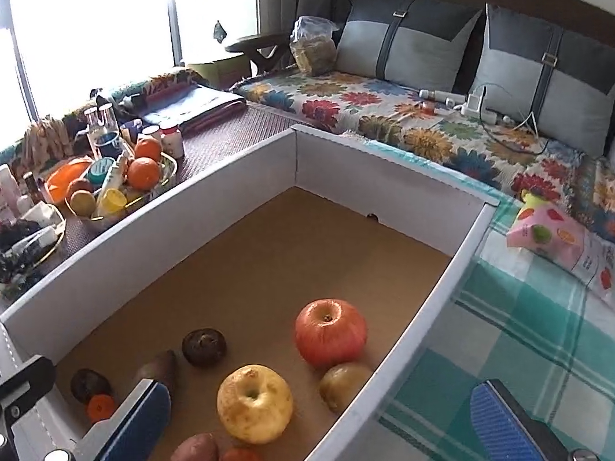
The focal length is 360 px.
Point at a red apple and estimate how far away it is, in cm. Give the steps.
Location: (331, 332)
Edges: (295, 342), (365, 321)
Span in the image = √((365 − 295)² + (342 − 321)²) = 73 px
Actual span ≈ 6.4 cm
Depth = focal length × actual span / span in the image = 360 × 6.4 / 73 = 31.6 cm
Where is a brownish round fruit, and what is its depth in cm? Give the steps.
Location: (345, 386)
Edges: (325, 404), (357, 363)
Span in the image = √((357 − 325)² + (404 − 363)²) = 52 px
Actual span ≈ 4.3 cm
Depth = focal length × actual span / span in the image = 360 × 4.3 / 52 = 29.8 cm
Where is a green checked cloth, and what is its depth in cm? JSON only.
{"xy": [516, 373], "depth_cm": 32.5}
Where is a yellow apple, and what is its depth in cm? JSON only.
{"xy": [255, 404], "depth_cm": 25.5}
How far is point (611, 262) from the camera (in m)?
0.409
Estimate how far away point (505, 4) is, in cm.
89.2
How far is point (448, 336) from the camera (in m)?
0.359
